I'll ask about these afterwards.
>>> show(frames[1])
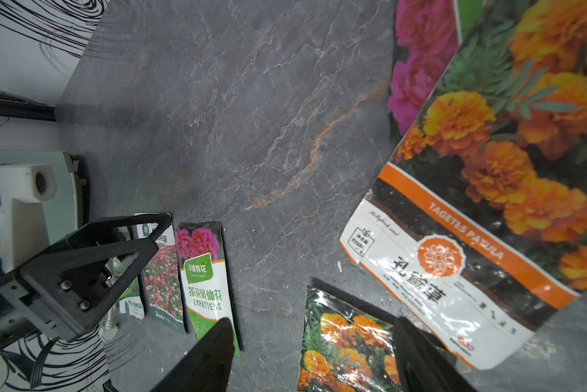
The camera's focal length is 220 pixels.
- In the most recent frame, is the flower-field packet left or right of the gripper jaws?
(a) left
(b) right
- b
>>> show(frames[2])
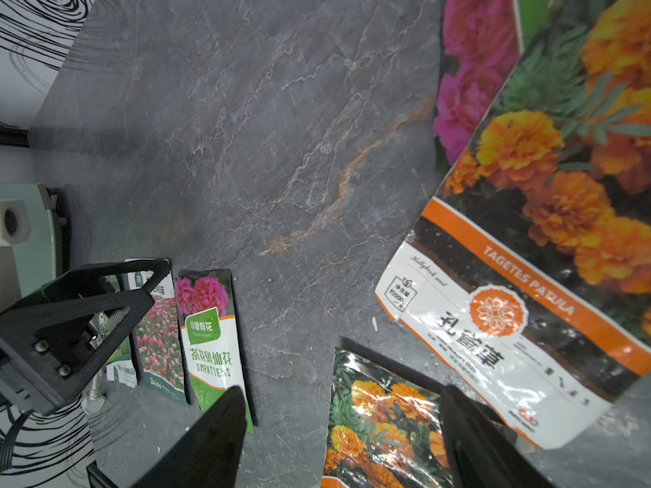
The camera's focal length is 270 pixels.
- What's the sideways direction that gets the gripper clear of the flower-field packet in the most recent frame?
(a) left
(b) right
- a
